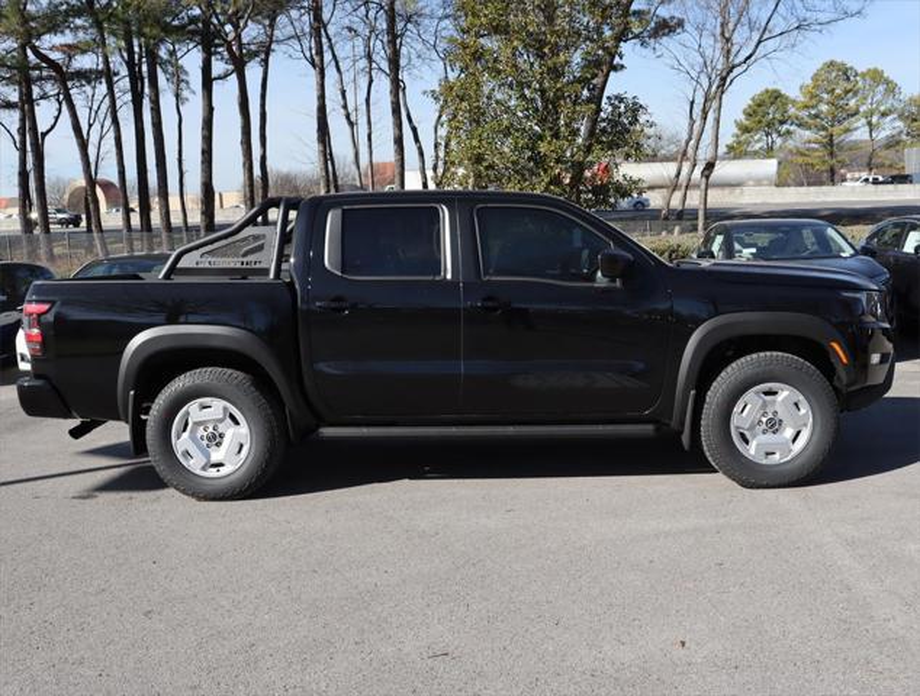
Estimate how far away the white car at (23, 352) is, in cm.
637.1
